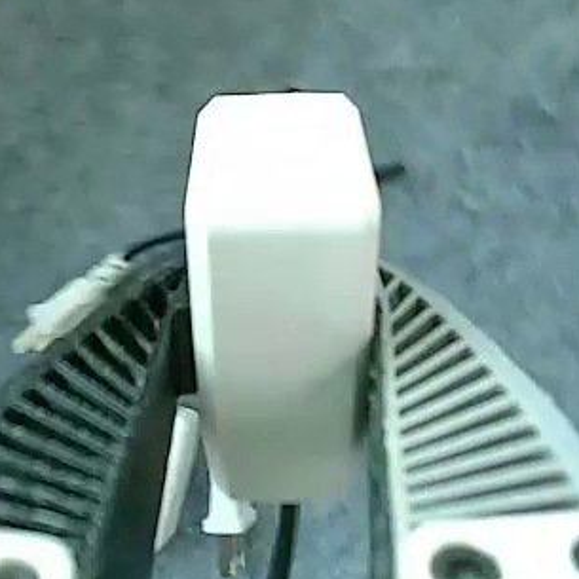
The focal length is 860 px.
The span of the white outlet socket block from edge to edge is 0.024 m.
Judging from the image, the white outlet socket block is about 0.061 m long.
